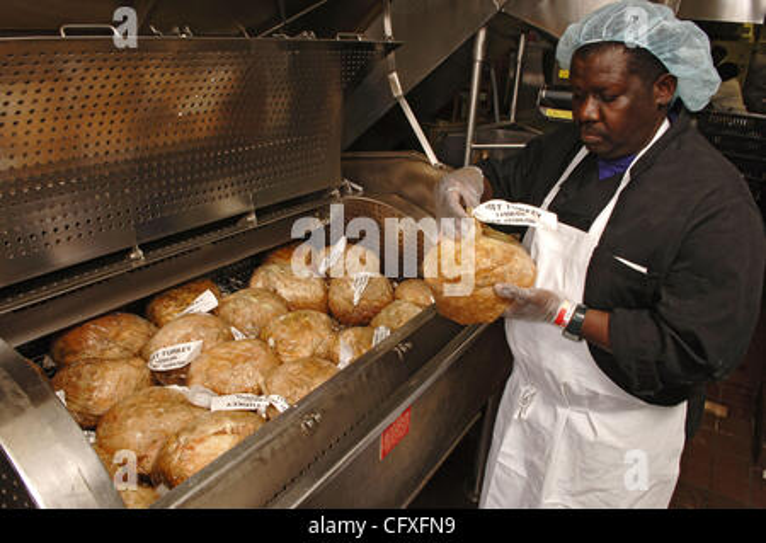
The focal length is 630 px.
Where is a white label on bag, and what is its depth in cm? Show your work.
Pixel: (514, 215)
Edge pixels: (474, 210), (557, 220)
Size in pixels = sqrt((557 - 474)**2 + (220 - 210)**2) = 84 px
True size ~ 14.0 cm
Depth = focal length * true size / size in pixels = 630 * 14.0 / 84 = 105.0 cm
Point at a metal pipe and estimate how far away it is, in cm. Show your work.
Pixel: (475, 91)
Edge pixels: (467, 164), (482, 28)
Size in pixels = sqrt((482 - 467)**2 + (164 - 28)**2) = 137 px
True size ~ 38.0 cm
Depth = focal length * true size / size in pixels = 630 * 38.0 / 137 = 174.7 cm
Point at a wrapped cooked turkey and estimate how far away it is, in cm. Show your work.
Pixel: (203, 443)
Edge pixels: (152, 475), (254, 414)
Size in pixels = sqrt((254 - 152)**2 + (475 - 414)**2) = 119 px
True size ~ 18.0 cm
Depth = focal length * true size / size in pixels = 630 * 18.0 / 119 = 95.3 cm
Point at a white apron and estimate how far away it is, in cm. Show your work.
Pixel: (576, 404)
Edge pixels: (583, 148), (586, 506)
Size in pixels = sqrt((586 - 583)**2 + (506 - 148)**2) = 358 px
True size ~ 67.5 cm
Depth = focal length * true size / size in pixels = 630 * 67.5 / 358 = 118.8 cm
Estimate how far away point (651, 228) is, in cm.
97.9
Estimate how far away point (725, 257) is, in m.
0.911
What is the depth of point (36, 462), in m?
0.763
